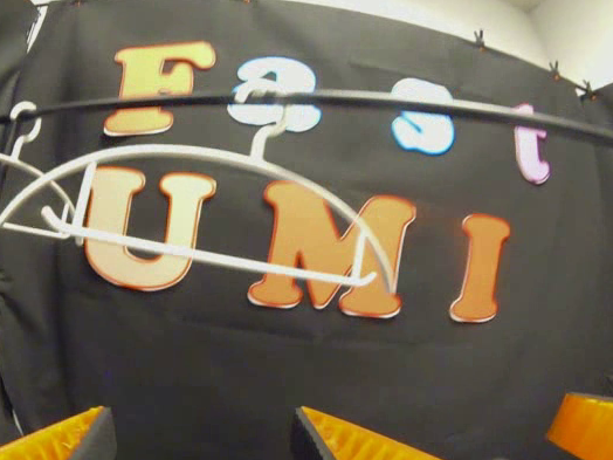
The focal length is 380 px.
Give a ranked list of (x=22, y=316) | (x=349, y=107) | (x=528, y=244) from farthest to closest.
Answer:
(x=528, y=244) > (x=22, y=316) > (x=349, y=107)

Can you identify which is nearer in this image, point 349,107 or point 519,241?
point 349,107

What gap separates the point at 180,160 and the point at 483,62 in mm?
992

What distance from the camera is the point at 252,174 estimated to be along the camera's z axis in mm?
850

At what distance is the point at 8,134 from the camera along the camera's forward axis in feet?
1.227

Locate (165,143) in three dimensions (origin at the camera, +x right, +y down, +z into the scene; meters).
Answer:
(-0.327, -0.238, 0.822)

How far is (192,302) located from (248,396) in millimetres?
288

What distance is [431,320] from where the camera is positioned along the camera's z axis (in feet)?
2.874

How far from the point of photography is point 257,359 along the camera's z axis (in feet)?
2.635

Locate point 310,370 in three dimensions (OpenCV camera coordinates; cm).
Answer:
(2.4, 36.7, 81.7)

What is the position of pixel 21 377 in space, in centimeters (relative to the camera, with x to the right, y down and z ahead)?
(-69.7, 44.4, 67.9)

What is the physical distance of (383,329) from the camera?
2.805ft

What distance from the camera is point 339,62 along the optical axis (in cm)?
92.8

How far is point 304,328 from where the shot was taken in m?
0.827

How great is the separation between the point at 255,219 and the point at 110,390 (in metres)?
0.600

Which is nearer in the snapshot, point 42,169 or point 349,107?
point 349,107

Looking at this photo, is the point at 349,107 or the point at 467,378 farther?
the point at 467,378

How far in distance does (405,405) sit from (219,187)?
30.41 inches

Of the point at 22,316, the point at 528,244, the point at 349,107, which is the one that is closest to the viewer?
the point at 349,107

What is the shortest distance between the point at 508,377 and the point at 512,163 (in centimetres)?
64.6

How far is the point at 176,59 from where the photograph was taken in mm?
840

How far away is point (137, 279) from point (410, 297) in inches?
25.51

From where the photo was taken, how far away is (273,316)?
2.691 ft
